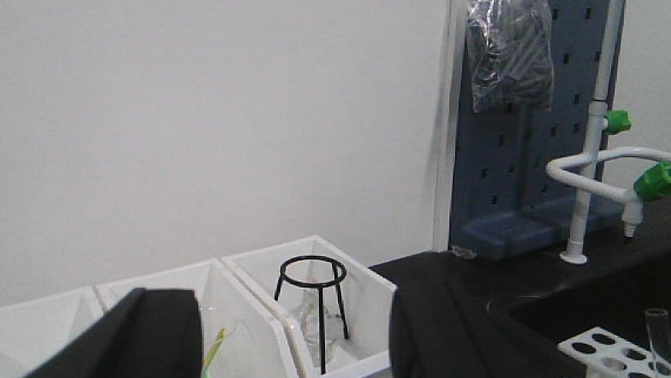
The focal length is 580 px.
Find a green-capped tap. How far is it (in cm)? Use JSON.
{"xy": [663, 179], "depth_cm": 72.6}
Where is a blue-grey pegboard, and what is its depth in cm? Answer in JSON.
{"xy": [509, 209], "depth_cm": 108.1}
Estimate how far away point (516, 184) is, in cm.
107.4
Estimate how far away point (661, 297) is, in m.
1.060
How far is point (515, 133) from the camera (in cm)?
103.4
